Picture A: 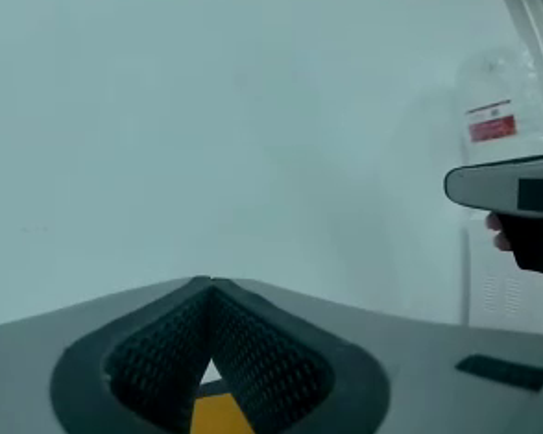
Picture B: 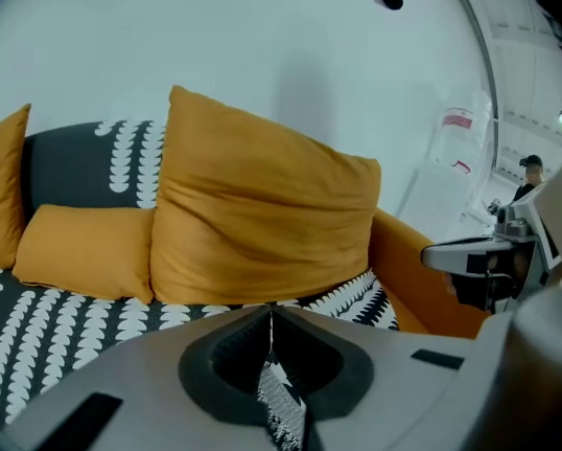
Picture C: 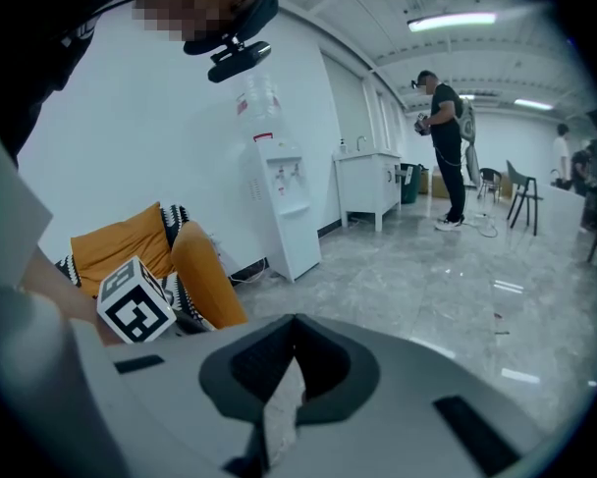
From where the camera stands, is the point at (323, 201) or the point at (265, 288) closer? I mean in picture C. the point at (265, 288)
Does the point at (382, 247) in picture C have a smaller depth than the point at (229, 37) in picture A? nope
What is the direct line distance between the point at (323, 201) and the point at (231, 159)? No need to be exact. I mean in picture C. 952 mm
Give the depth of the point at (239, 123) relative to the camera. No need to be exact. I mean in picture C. 730 mm
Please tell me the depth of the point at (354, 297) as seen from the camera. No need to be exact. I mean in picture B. 325 mm
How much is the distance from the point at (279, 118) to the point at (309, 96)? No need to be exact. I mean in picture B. 134 mm
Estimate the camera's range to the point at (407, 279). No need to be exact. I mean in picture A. 791 mm
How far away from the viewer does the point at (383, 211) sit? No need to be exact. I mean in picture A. 725 mm
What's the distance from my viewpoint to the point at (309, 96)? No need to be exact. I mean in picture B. 427 mm
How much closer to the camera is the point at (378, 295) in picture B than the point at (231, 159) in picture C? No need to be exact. 488 mm
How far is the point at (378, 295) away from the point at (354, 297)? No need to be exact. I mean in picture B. 86 mm
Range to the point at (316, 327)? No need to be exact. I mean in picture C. 80 mm
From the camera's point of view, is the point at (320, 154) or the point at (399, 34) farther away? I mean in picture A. the point at (399, 34)
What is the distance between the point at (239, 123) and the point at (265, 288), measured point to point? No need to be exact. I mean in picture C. 1055 mm
